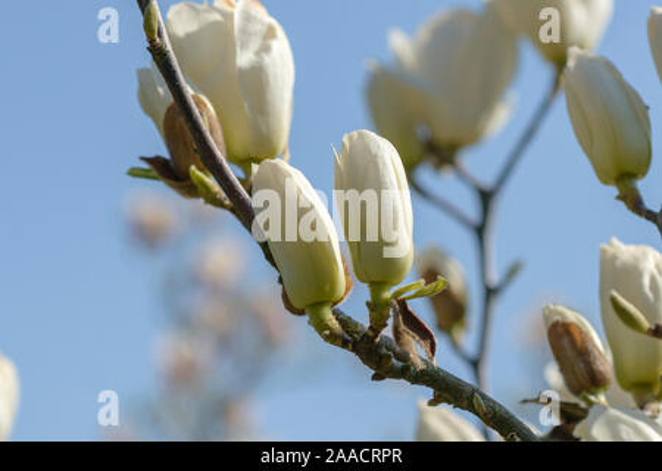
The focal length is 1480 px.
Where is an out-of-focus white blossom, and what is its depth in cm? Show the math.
Position in the image: (608, 118)
Edges: (578, 49), (633, 178)
Apparent size = √((633 − 578)² + (178 − 49)²) = 140 px
True size ≈ 5.9 cm
Depth = focal length × true size ÷ apparent size = 1480 × 5.9 ÷ 140 = 62.4 cm
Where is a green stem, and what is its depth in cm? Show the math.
Position in the image: (378, 308)
Edges: (375, 337), (381, 283)
Apparent size = √((381 − 375)² + (337 − 283)²) = 54 px
True size ≈ 2.0 cm
Depth = focal length × true size ÷ apparent size = 1480 × 2.0 ÷ 54 = 54.8 cm
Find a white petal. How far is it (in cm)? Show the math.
Position in the image: (153, 96)
Edges: (149, 68), (162, 134)
Apparent size = √((162 − 149)² + (134 − 68)²) = 67 px
True size ≈ 2.7 cm
Depth = focal length × true size ÷ apparent size = 1480 × 2.7 ÷ 67 = 59.6 cm
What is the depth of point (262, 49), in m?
0.596
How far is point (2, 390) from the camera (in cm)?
55.4
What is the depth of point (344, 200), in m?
0.526
